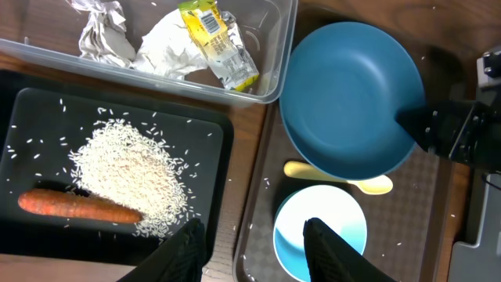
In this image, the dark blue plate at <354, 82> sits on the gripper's right.
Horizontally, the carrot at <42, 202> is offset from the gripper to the left.
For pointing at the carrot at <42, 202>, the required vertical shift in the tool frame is down.
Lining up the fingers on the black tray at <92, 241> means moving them 19.3 centimetres left and 17.1 centimetres down.
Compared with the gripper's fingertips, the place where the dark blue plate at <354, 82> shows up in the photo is higher.
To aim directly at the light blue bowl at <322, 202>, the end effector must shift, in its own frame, down.
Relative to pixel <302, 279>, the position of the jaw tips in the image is higher.
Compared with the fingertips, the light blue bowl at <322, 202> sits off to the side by 9.4 centimetres right.
